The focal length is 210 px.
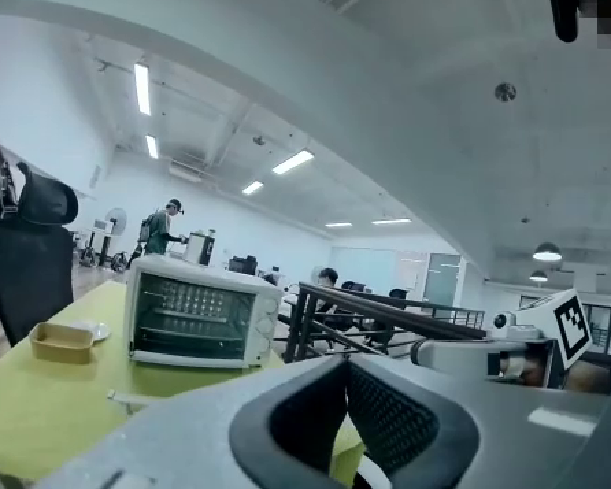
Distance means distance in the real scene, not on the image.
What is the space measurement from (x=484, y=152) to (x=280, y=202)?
564.7cm

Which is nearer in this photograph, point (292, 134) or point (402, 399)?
point (402, 399)

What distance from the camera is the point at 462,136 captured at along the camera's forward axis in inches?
79.20

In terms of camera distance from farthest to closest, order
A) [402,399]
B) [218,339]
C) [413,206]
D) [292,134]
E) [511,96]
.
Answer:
1. [292,134]
2. [413,206]
3. [511,96]
4. [218,339]
5. [402,399]

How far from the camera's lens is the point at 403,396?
5.7 cm

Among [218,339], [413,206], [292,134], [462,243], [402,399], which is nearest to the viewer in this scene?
[402,399]

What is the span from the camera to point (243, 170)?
5768 millimetres

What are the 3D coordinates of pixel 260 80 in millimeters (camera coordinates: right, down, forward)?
(-327, -1069, 1169)

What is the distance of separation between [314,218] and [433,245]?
3753 mm

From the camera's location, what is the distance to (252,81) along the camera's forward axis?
1.171 metres

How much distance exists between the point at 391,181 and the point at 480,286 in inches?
229.33

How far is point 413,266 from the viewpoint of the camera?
16.769 ft

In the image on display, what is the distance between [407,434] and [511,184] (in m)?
4.117

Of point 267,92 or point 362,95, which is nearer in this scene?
point 267,92

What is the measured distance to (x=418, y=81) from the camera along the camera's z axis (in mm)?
1617

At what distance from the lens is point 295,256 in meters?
6.560

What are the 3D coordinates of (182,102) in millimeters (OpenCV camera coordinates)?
(-2386, -2647, 3289)

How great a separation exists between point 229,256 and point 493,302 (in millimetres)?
8635

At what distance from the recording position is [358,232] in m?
6.478

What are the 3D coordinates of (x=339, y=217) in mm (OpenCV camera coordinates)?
(1059, -891, 6536)

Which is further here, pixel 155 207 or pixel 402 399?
pixel 155 207

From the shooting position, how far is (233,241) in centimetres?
631.5

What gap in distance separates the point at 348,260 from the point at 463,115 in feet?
16.523
